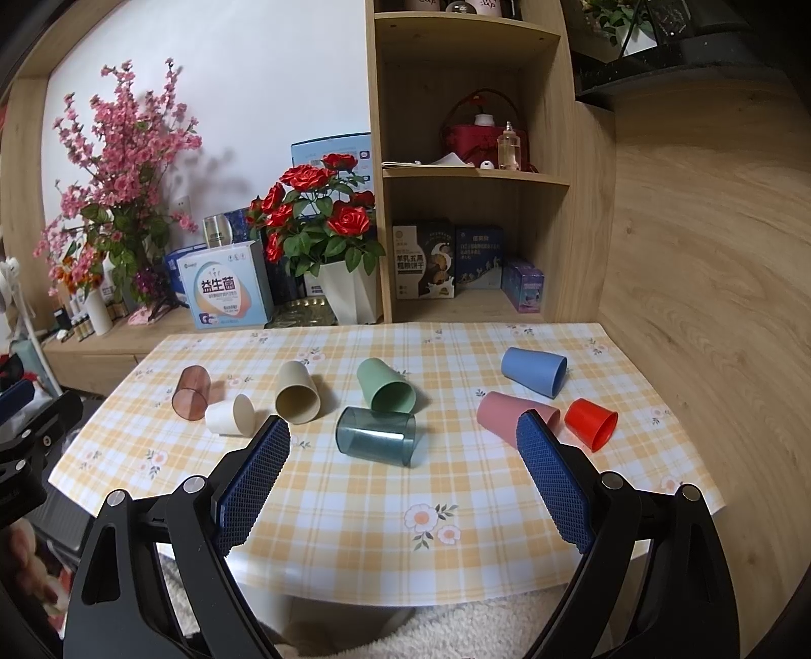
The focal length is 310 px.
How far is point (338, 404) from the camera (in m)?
0.51
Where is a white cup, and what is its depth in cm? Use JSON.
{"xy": [229, 417], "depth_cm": 40.7}
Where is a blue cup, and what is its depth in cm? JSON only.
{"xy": [542, 371], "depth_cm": 47.4}
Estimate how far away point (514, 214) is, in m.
0.92
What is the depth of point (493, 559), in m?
0.26
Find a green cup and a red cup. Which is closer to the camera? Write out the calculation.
Green cup: pixel (378, 383), depth: about 44.6 cm
Red cup: pixel (587, 419), depth: about 37.6 cm
Comparison: 37.6 < 44.6
Closer: red cup
